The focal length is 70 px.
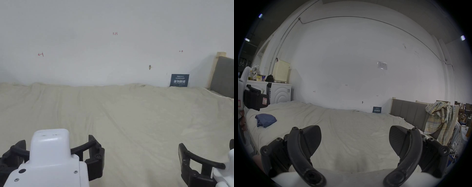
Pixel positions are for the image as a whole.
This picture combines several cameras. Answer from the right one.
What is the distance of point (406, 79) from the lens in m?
1.314

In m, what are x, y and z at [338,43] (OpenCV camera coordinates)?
(-0.349, -1.092, 1.233)

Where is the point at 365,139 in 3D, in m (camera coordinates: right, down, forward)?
(0.079, 0.341, 0.443)

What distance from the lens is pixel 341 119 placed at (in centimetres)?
75.6

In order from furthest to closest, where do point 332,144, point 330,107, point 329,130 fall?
1. point 330,107
2. point 329,130
3. point 332,144

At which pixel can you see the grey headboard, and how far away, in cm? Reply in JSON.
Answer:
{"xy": [408, 110], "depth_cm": 71.2}

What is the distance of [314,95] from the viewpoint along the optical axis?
1.237 m

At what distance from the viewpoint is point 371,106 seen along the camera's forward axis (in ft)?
4.203

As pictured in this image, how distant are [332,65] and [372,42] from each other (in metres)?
1.061

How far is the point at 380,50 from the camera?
4.203ft

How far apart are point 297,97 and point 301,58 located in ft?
3.068

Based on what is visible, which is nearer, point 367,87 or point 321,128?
point 321,128

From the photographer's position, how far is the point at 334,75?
124.6 centimetres

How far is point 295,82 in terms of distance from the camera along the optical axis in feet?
3.991

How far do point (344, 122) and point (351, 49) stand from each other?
134.8cm

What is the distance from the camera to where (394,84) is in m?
1.299

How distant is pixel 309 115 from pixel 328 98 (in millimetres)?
617

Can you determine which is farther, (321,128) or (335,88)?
(335,88)

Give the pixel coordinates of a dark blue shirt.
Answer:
[265,120]

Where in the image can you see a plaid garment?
(439, 120)
